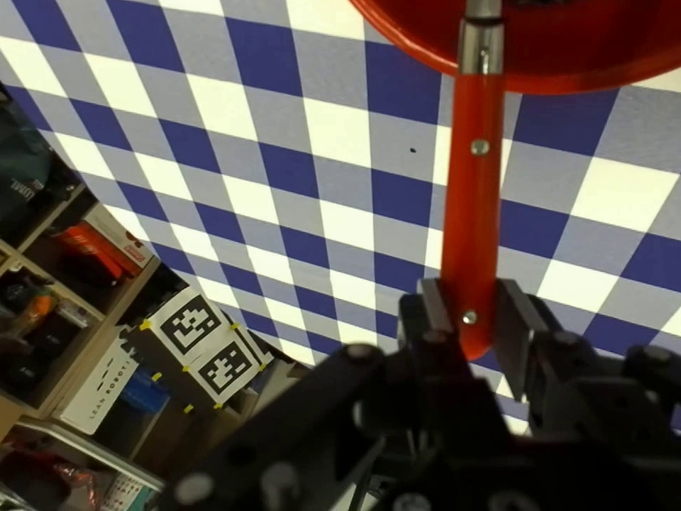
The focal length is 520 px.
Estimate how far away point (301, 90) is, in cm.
30.4
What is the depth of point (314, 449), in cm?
9.4
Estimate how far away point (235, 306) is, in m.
0.589
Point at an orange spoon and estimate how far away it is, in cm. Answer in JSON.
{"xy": [475, 184], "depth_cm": 15.4}
